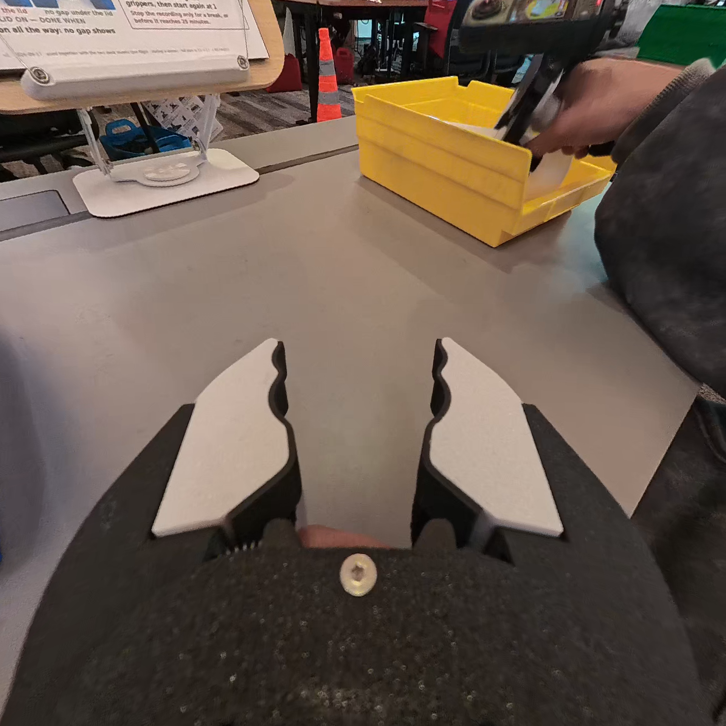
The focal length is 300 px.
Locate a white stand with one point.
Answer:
(165, 177)

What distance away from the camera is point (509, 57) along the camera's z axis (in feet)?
8.948

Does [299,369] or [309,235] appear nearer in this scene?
[299,369]

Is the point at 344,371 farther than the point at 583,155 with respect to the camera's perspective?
No

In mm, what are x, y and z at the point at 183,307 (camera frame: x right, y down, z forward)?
(-166, -51, 282)

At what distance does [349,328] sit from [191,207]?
0.304 metres

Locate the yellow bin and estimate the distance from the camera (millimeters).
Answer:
(444, 165), 352 millimeters

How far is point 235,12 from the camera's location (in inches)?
13.63

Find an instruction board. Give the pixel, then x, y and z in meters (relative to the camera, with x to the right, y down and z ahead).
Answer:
(129,43), at (-0.229, -0.315, 0.300)

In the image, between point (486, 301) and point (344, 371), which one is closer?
point (344, 371)

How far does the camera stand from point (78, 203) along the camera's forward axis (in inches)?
15.65

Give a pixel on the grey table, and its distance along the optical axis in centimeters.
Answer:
(334, 275), 32.0 centimeters

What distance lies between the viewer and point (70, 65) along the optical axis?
27.4 centimetres

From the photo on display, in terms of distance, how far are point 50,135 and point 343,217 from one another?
161.4 cm

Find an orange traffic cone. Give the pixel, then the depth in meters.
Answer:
[328,74], 1.599 meters

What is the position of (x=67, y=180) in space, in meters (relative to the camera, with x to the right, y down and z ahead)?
(-0.426, -0.262, 0.439)

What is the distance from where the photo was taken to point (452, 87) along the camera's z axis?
0.484 m

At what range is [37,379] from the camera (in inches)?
8.97

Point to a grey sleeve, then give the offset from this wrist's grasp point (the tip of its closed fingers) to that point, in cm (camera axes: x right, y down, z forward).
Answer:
[667,235], offset (24.6, -9.2, 10.1)

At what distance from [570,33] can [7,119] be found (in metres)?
1.772

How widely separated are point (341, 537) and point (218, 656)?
0.460 ft

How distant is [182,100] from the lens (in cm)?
177.9

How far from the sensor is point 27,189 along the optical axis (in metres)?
0.417
